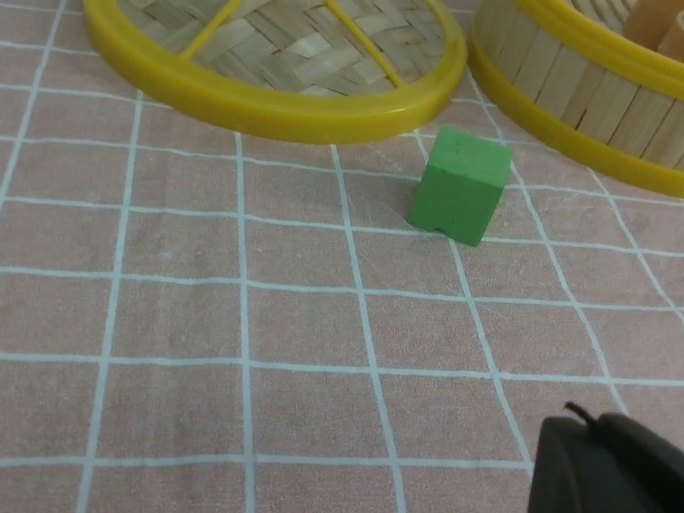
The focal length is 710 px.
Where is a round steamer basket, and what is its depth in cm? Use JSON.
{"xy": [307, 71], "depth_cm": 35.5}
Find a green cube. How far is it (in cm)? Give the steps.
Pixel: (464, 178)
Opposite edges: (445, 234), (478, 138)
Size in the image = sqrt((478 - 445)^2 + (234 - 138)^2) = 102 px
Real size ≈ 4.5 cm
Depth = focal length * real size / size in the image = 710 * 4.5 / 102 = 31.3 cm
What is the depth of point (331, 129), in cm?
34.8
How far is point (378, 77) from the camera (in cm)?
36.8
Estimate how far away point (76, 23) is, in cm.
38.0
